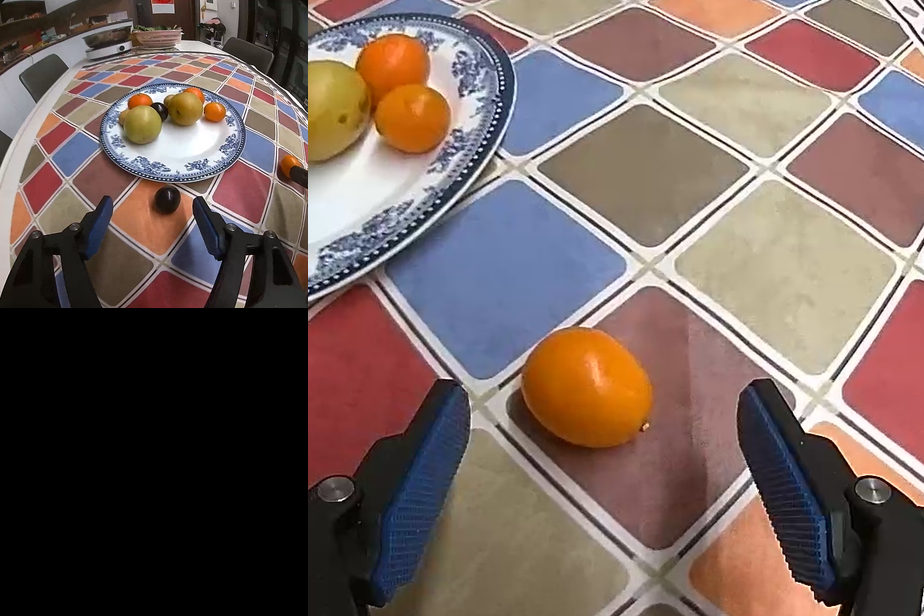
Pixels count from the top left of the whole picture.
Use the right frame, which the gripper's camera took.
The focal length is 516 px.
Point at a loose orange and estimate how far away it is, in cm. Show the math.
Pixel: (586, 388)
Endpoints: (541, 342), (632, 441)
Apparent size = √((632 − 541)² + (441 − 342)²) = 134 px
Real size ≈ 3.7 cm
Distance from the camera = focal length × real size ÷ apparent size = 516 × 3.7 ÷ 134 = 14.2 cm
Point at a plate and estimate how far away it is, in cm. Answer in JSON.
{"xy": [428, 209], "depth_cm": 18.3}
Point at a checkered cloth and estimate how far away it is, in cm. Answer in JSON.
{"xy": [762, 258], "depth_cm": 18.5}
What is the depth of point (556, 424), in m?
0.134
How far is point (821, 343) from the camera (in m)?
0.164
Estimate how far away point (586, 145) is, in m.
0.223
